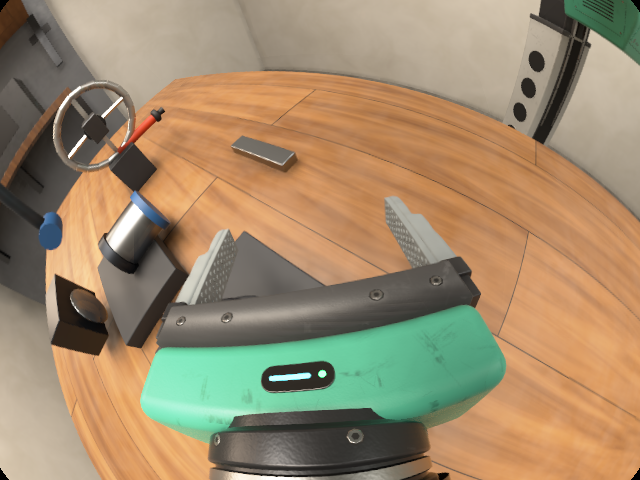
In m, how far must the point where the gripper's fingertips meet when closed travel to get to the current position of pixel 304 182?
0.163

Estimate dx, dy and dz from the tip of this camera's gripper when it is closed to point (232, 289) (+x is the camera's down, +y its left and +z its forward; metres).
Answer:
(0.059, 0.076, 0.053)

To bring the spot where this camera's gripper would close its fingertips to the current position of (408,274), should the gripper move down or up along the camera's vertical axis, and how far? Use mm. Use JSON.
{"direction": "down", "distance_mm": 22}

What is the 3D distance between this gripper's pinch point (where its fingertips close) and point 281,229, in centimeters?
12.7

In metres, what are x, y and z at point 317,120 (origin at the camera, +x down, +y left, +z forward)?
(-0.208, 0.004, 0.376)

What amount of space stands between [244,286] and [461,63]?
6.607 ft

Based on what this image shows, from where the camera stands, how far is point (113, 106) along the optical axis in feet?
0.968

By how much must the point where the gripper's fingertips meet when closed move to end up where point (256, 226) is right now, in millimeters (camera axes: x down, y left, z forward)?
(-7, 72, 131)

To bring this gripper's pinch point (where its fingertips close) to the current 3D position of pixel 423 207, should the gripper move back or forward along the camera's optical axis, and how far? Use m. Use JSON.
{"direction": "forward", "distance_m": 0.096}

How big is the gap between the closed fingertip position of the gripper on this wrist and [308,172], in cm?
17.7

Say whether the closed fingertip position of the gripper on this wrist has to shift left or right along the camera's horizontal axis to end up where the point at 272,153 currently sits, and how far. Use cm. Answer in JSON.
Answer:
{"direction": "left", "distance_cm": 6.1}

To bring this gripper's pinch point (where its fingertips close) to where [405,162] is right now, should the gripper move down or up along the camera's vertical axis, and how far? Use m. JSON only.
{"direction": "up", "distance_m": 0.095}

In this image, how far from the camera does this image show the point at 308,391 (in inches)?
1.91

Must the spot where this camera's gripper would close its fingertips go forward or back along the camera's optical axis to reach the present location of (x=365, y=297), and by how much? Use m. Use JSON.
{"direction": "back", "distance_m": 0.093}

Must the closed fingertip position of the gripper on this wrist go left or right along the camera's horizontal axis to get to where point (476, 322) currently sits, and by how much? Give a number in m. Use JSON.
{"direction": "right", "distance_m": 0.052}

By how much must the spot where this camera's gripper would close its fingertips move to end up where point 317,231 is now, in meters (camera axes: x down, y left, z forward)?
(0.001, -0.006, 0.110)

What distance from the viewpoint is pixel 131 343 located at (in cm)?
22.8

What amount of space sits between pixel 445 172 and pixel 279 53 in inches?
111.18

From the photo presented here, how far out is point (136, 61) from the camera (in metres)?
1.249

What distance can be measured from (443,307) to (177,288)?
311 millimetres
